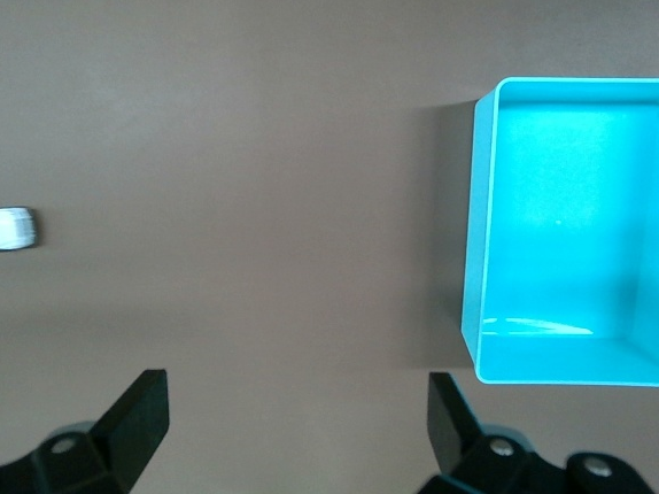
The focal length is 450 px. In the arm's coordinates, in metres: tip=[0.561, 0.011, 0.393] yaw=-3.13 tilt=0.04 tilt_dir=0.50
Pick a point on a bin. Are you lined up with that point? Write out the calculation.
Bin: at (480, 231)
Going straight down, the gripper lands at: (331, 224)
Offset right in the picture ≈ 0.166 m
Offset up in the picture ≈ 0.000 m
Picture right, in the arm's axes = (cos(yaw), sin(yaw)) = (cos(-3.13), sin(-3.13)) = (-1.000, -0.012)
Picture up, in the arm's axes = (-sin(yaw), cos(yaw)) = (0.012, -1.000)
Move = offset right * picture right + offset up * picture up = 0.166 * (-1.000, -0.012) + 0.000 * (0.012, -1.000) = (-0.166, -0.002) m
New position = tip + move = (0.561, 0.011) + (-0.166, -0.002) = (0.395, 0.009) m
Distance to move = sqrt((-0.166)^2 + (-0.002)^2) = 0.166 m
Lined up (within 0.02 m)? 0.166 >= 0.02, so no
